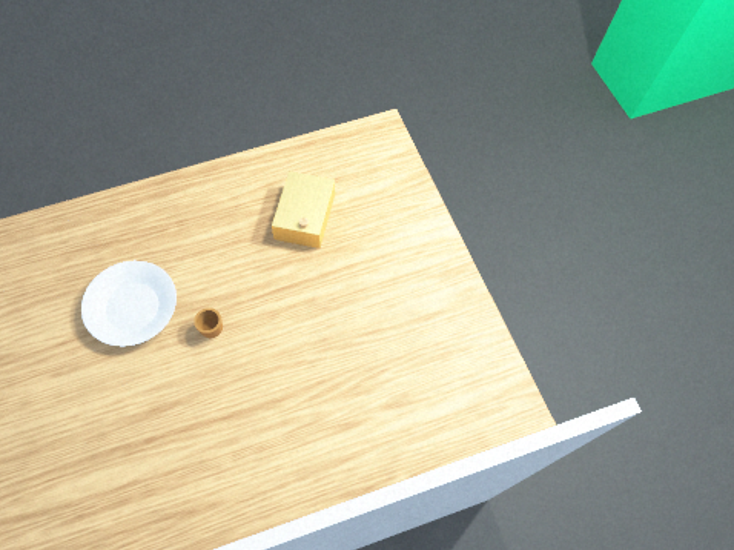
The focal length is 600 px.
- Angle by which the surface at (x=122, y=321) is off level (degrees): 2
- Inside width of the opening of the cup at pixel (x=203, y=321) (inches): 1.6
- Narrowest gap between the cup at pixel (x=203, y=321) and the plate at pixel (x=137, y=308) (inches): 1.8
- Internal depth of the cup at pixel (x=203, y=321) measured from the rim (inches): 1.2
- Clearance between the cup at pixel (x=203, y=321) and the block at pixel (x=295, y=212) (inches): 7.6
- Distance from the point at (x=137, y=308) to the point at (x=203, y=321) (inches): 5.1
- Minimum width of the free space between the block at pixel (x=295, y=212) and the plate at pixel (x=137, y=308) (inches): 8.3
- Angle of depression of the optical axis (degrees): 62
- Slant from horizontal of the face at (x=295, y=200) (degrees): 0
